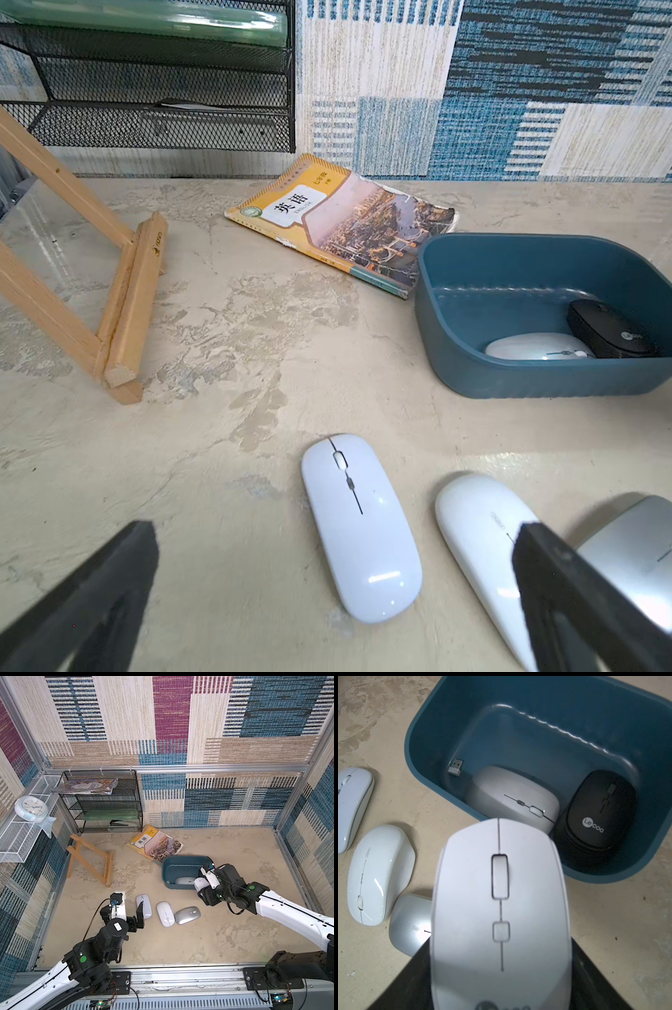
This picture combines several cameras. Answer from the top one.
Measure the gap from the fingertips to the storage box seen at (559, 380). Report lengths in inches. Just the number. 11.1
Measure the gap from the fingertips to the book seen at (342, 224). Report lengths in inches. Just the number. 16.4
